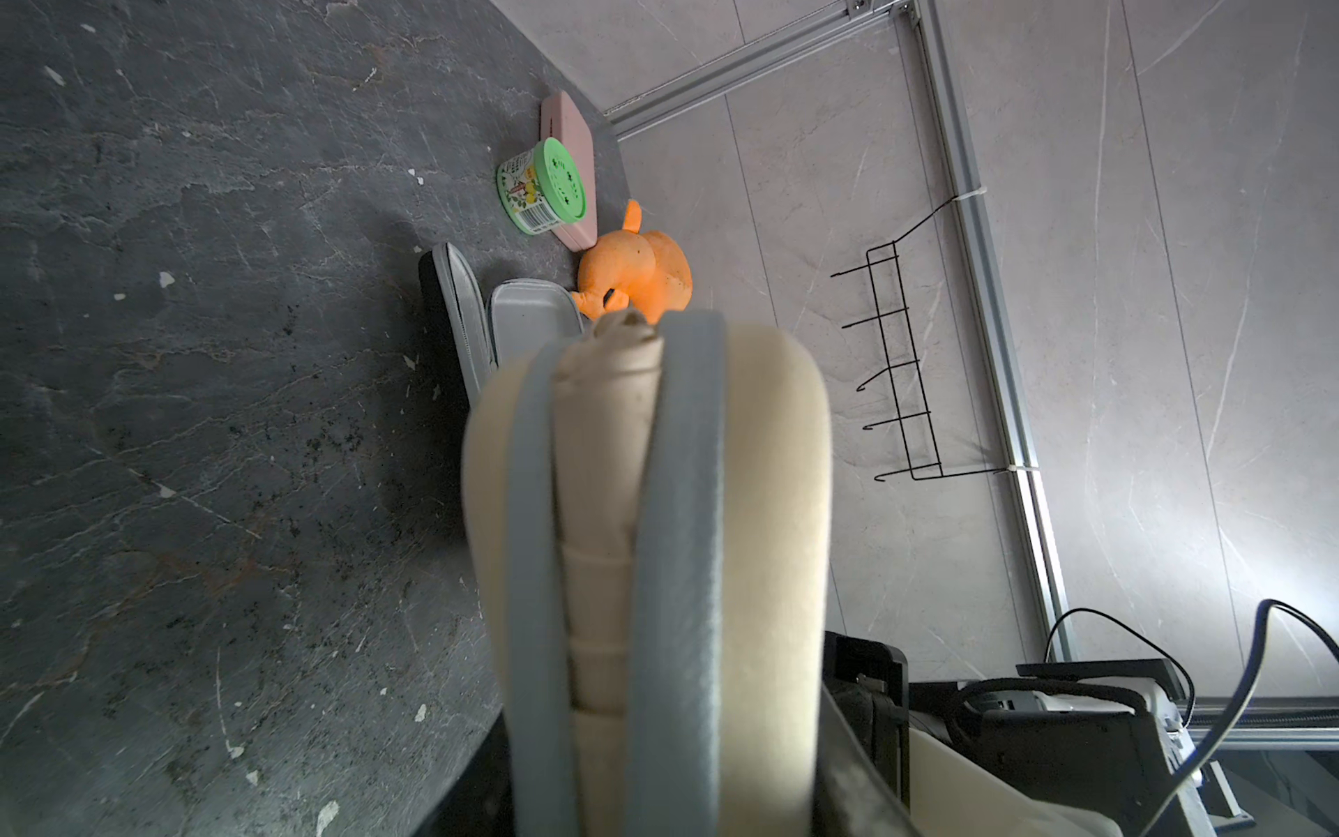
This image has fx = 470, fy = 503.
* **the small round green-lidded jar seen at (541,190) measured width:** 3.1 in.
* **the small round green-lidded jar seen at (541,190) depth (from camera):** 15.7 in.
